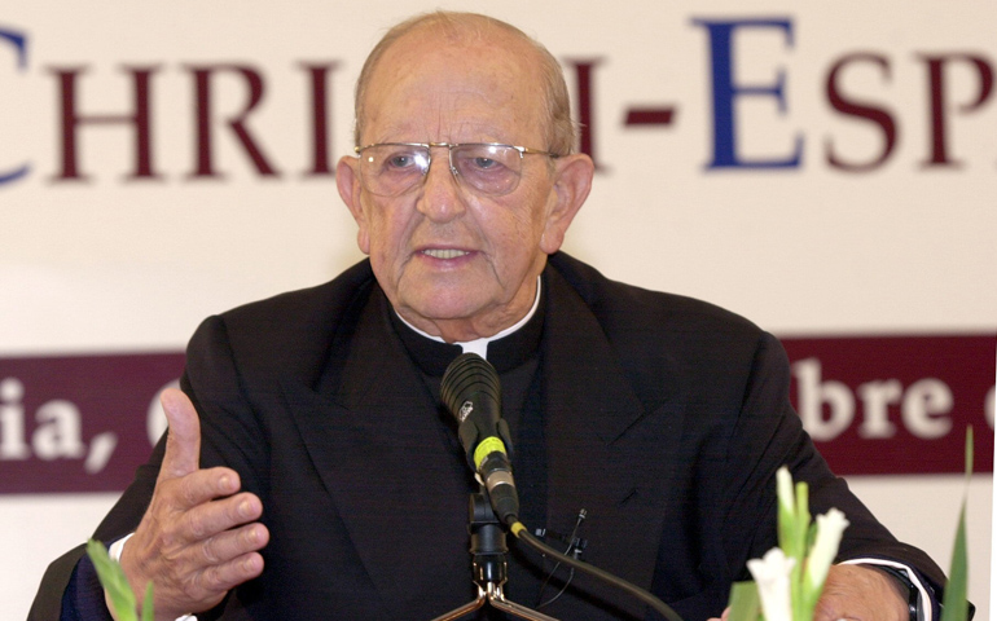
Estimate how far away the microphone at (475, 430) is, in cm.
470.7
